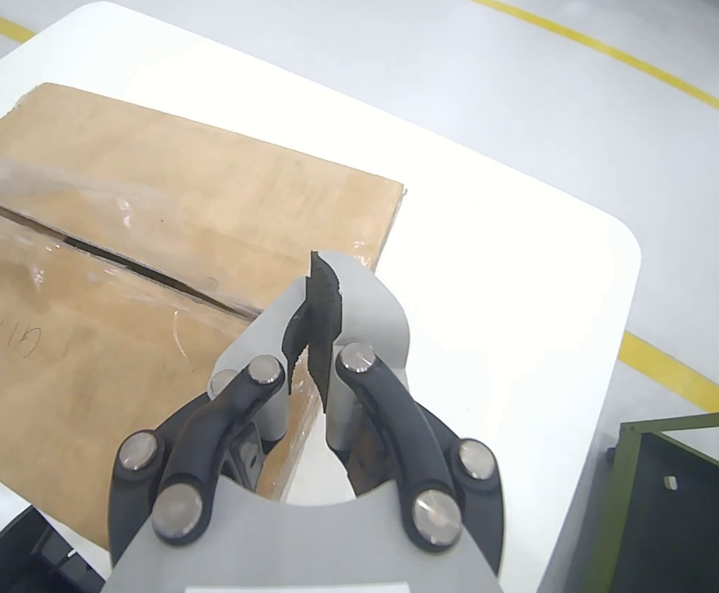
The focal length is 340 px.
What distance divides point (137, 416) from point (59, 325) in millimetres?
71

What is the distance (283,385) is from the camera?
0.09m

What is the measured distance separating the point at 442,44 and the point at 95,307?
1807mm

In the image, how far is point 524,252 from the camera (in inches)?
16.10

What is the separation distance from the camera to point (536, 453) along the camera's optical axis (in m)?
0.33

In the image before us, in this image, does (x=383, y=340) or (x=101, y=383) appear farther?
(x=101, y=383)

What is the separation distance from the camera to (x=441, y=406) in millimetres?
337

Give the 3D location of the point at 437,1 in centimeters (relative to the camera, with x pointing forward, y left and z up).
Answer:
(160.7, -39.4, 146.1)

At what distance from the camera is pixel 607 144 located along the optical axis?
1.36 metres

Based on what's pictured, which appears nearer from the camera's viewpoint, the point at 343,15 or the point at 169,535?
the point at 169,535

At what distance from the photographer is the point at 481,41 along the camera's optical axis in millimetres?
1518

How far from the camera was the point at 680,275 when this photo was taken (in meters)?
1.17

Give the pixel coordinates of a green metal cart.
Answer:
(692, 521)

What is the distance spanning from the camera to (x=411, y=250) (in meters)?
0.40

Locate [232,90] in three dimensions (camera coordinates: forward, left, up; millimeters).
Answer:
(463, 186, 302)

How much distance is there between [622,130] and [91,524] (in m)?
1.89

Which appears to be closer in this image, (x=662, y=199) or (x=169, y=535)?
(x=169, y=535)

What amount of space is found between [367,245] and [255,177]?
88 millimetres
